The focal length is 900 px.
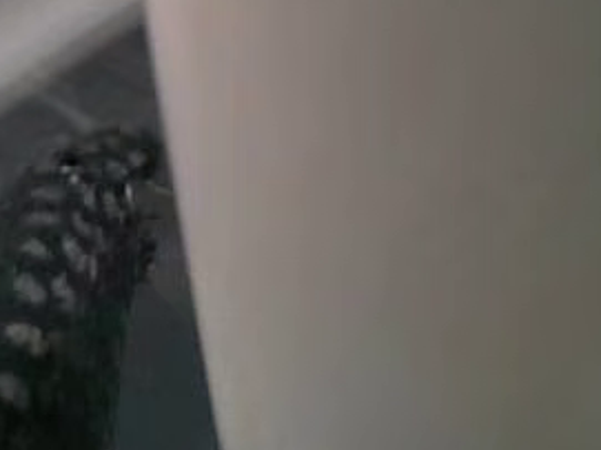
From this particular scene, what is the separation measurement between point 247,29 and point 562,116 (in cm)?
1.9

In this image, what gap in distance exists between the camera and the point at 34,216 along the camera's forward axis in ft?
0.243

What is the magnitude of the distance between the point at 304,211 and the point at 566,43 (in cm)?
1.9

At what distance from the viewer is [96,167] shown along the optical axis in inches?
3.22

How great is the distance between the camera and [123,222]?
80 millimetres

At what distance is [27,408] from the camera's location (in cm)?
6.4

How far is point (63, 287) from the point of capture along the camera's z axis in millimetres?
70

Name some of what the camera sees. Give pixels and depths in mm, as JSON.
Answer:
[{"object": "leg", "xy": [508, 27], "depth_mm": 45}]

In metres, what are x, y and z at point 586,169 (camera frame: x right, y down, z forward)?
(0.016, -0.003, 0.049)

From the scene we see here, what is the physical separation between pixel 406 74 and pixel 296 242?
0.014 metres

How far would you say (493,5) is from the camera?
45 mm

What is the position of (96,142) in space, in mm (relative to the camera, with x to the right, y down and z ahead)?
(-20, -8, 86)

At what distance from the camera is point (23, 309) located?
0.067 metres

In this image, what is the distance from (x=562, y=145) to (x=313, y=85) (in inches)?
0.55

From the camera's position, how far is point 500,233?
51mm
